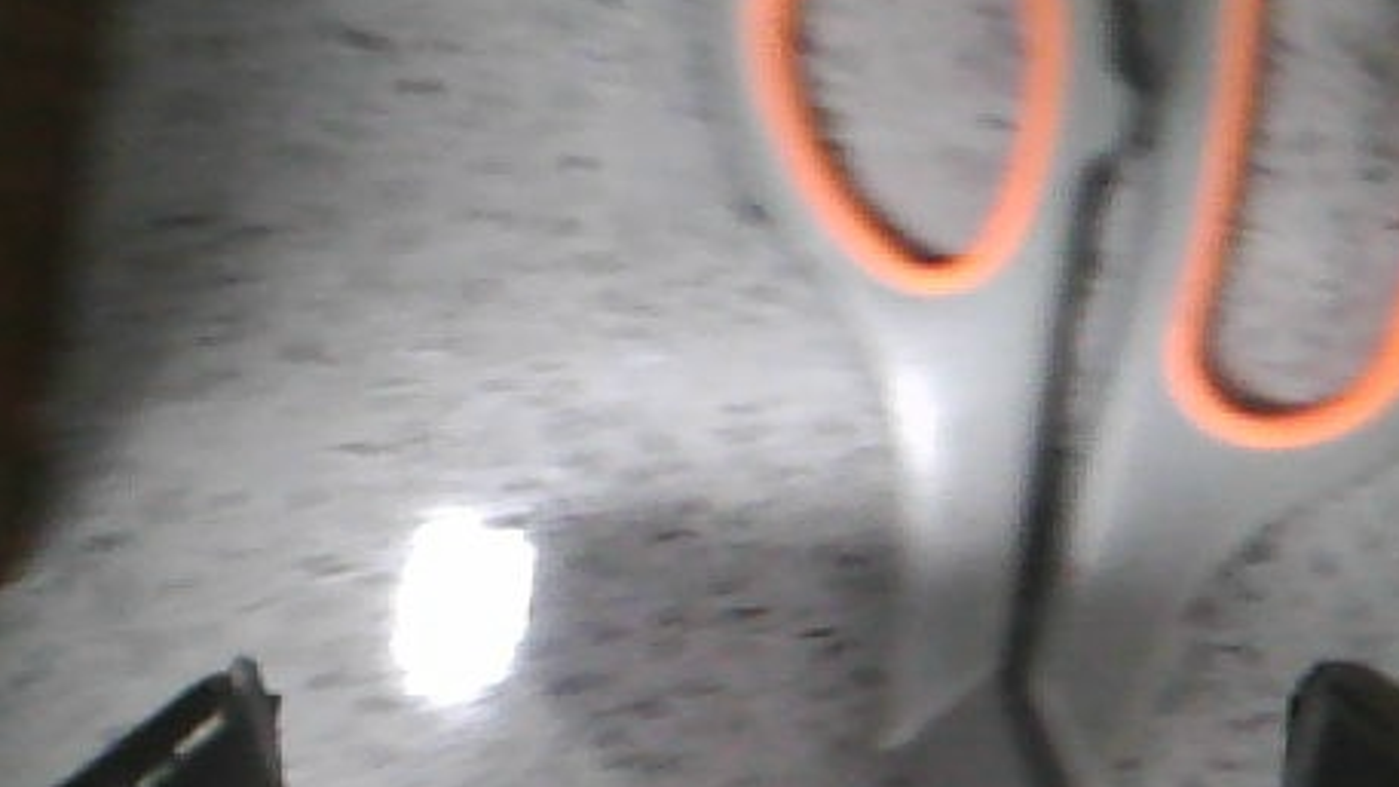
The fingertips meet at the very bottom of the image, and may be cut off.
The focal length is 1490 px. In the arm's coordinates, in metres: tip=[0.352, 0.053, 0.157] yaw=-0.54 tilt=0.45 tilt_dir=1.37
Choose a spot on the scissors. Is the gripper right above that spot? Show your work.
Scissors: pixel (1048, 583)
Spot straight below the gripper: (864, 688)
Offset right in the picture ≈ 0.020 m
Offset up in the picture ≈ 0.012 m
Picture right, in the arm's axes = (cos(yaw), sin(yaw)) = (cos(-0.54), sin(-0.54)) = (0.858, -0.514)
Picture up, in the arm's axes = (-sin(yaw), cos(yaw)) = (0.514, 0.858)
Move = offset right × picture right + offset up × picture up = 0.020 × (0.858, -0.514) + 0.012 × (0.514, 0.858) = (0.023, 0.000) m
Target = tip + move = (0.352, 0.053) + (0.023, 0.000) = (0.375, 0.053) m
Length of the move = √(0.023² + 0.000²) = 0.023 m
Lined up (within 0.02 m)? 0.023 ≥ 0.02, so no
